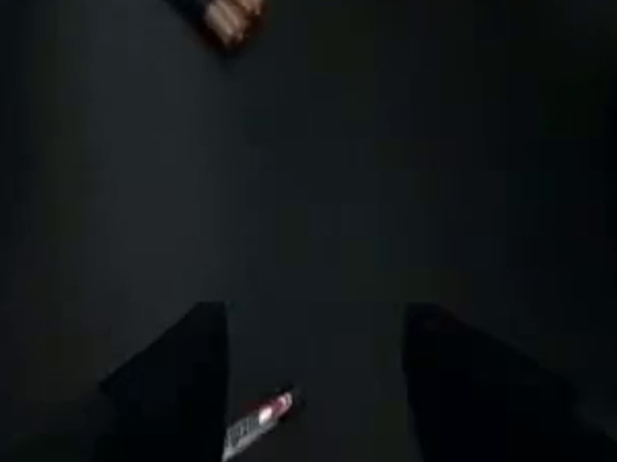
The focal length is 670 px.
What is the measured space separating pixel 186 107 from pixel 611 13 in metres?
0.220

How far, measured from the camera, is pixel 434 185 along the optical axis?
0.280 meters

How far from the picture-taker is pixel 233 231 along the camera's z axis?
0.251 m

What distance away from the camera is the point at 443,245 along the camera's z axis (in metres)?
0.273

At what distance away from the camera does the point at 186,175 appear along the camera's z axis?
0.828ft

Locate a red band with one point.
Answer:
[260, 426]

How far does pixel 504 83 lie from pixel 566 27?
0.051m

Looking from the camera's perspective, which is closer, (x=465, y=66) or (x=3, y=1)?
(x=3, y=1)

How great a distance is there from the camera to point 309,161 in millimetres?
269

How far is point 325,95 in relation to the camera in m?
0.281

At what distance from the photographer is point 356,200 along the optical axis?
0.881 ft

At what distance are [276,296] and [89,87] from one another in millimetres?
109

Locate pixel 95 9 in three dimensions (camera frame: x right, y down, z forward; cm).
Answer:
(-8.8, -9.1, 26.5)

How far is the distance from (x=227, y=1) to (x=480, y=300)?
158 millimetres

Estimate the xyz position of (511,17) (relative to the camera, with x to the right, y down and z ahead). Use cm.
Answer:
(9.5, -10.1, 32.2)

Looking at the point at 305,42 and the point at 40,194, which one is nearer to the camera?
the point at 40,194

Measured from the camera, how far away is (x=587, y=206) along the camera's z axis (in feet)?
0.976
